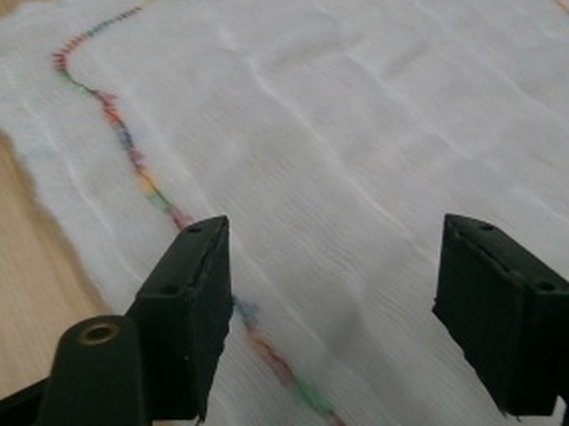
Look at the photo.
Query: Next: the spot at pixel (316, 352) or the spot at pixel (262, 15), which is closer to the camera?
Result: the spot at pixel (316, 352)
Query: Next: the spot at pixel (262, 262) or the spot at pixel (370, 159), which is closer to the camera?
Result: the spot at pixel (262, 262)
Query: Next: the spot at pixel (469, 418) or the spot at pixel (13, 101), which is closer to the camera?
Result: the spot at pixel (469, 418)
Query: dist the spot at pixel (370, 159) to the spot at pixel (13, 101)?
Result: 5.1 in
